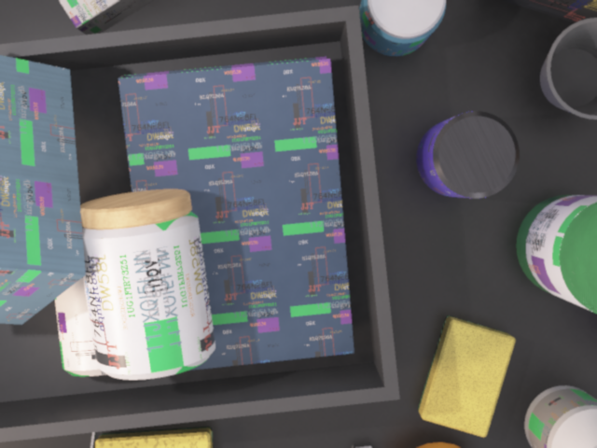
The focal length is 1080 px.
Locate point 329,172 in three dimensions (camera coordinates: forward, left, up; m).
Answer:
(0.846, -0.024, 0.040)

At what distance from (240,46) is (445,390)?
335 millimetres

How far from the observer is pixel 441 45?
3.069 feet

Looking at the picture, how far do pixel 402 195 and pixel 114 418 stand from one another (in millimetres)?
310

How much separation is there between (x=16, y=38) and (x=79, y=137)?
0.101 metres

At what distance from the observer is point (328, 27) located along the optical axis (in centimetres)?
84.1

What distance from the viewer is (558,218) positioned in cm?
82.7

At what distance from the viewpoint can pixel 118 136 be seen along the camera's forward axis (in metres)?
0.935

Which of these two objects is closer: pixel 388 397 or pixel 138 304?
pixel 138 304

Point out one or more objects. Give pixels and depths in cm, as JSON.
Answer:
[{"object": "sponge", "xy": [465, 376], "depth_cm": 91.3}, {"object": "jar", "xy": [145, 284], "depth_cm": 76.2}]

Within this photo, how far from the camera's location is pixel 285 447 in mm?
948

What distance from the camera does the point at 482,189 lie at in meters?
0.818

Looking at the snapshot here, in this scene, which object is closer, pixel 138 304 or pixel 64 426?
pixel 138 304

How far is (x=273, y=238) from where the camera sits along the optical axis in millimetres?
854

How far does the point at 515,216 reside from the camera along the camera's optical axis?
3.086ft

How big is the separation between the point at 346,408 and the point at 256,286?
160 millimetres

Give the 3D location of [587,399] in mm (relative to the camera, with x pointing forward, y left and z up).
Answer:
(888, -237, -143)

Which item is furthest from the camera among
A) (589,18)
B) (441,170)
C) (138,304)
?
(589,18)
